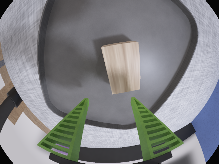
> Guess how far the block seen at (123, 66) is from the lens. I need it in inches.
3.2in
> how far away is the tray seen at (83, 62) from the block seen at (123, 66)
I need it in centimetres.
5.3cm
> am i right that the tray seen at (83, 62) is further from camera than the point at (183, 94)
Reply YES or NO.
NO
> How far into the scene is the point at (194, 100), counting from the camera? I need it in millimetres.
172mm
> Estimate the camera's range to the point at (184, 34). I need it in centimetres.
7.0cm
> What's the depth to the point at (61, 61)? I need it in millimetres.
97mm
